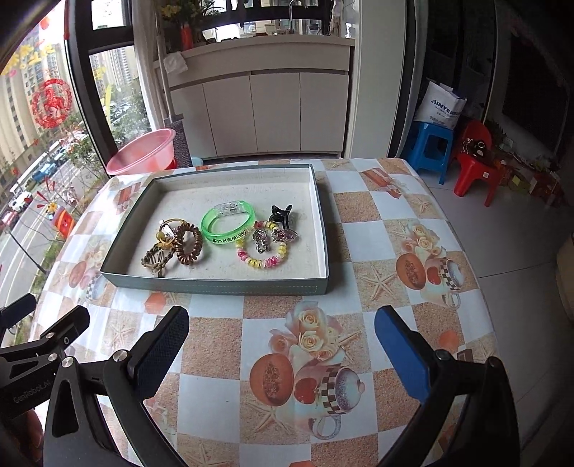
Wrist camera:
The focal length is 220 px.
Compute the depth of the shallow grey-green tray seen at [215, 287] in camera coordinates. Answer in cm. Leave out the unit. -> 22.3
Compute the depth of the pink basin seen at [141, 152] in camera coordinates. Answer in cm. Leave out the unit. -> 97.4
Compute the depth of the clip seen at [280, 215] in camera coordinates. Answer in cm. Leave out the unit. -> 28.7
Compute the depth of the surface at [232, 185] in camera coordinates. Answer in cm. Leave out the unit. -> 36.7
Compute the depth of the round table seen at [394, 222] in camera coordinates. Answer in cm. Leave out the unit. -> 29.4
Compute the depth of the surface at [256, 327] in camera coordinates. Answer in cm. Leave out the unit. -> 21.6
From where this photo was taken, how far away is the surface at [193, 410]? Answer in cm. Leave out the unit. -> 15.7
